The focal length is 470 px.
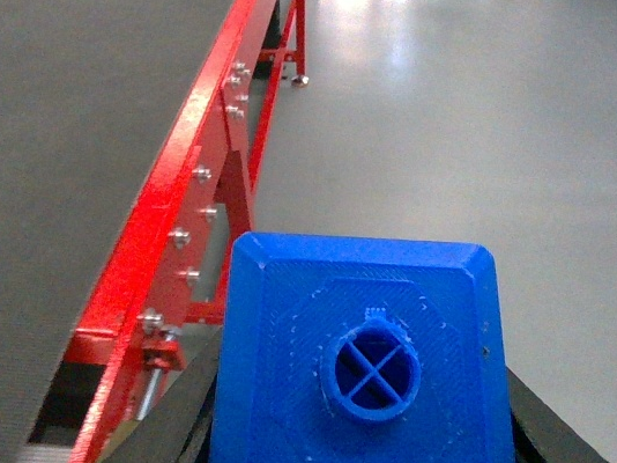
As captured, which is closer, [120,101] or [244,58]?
[120,101]

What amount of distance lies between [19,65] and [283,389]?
685mm

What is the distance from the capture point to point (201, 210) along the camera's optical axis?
18.55 inches

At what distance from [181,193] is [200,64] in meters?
0.258

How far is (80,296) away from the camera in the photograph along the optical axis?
0.335m

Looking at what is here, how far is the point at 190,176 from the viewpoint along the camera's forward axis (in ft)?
1.422

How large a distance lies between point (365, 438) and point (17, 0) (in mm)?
930

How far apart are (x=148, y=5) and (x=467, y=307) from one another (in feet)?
2.665

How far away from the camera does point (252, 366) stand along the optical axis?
0.223ft

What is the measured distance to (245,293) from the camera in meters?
0.073

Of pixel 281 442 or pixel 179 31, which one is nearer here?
pixel 281 442

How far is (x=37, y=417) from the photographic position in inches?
10.94

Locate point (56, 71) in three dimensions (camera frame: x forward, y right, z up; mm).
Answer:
(583, -318, 202)

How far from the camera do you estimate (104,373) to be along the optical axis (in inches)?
11.62

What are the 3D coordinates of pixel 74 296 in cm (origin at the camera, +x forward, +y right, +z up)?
(33.6, -16.9, -4.7)

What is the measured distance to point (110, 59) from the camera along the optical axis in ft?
1.984

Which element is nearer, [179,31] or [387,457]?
[387,457]

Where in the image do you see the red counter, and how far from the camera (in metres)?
(177, 204), 0.403 metres
